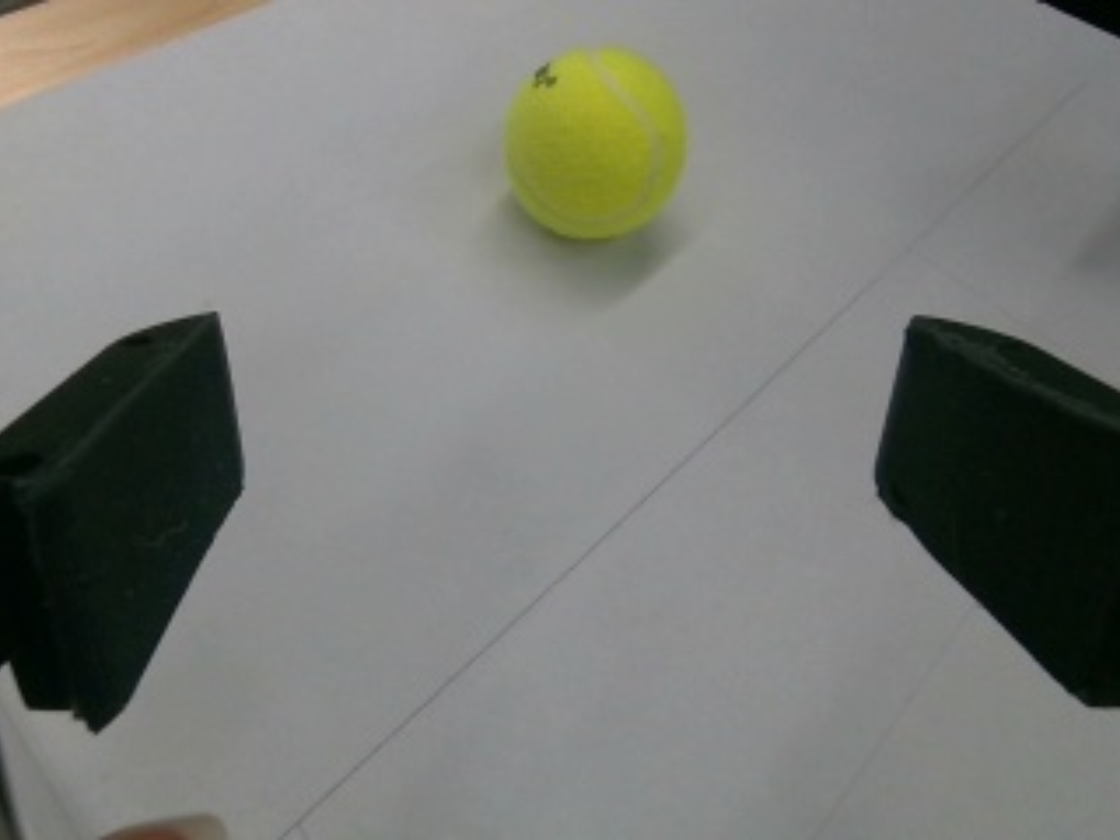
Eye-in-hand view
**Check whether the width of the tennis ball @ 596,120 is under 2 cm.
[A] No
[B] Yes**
[A] No

